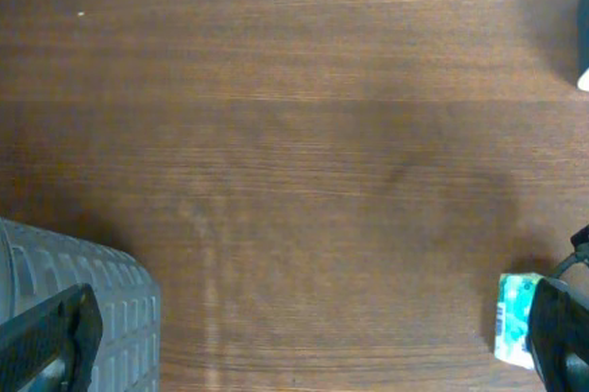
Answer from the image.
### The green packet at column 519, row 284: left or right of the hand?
right

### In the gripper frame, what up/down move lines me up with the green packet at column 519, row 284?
down: 21.4 cm

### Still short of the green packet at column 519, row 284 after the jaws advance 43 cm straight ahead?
nope

